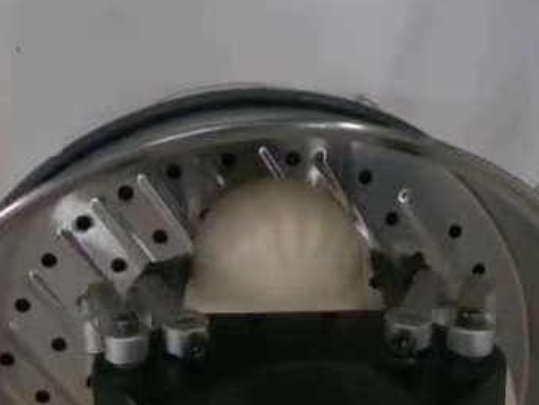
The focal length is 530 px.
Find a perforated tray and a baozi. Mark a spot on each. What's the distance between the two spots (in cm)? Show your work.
Perforated tray: at (59, 311), depth ≈ 23.7 cm
Baozi: at (279, 233), depth ≈ 23.5 cm
Gap in the image plane ≈ 10.5 cm
Depth gap = 23.7 - 23.5 = 0.2 cm
Distance = √(gap in the image plane² + depth gap²) = √(10.5² + 0.2²) = 10.5 cm
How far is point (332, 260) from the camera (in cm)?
23.3
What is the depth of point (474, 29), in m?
0.390
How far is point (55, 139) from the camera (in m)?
0.367
